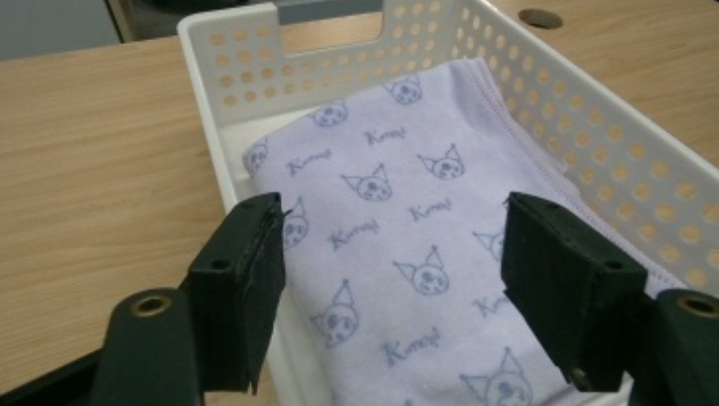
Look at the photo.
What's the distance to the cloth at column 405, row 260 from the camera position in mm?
214
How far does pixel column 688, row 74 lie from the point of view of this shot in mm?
414
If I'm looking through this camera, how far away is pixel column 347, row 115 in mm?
265
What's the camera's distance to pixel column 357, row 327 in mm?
188
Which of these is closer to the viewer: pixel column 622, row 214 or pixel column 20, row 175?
pixel column 622, row 214
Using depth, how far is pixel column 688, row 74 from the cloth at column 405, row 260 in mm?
385
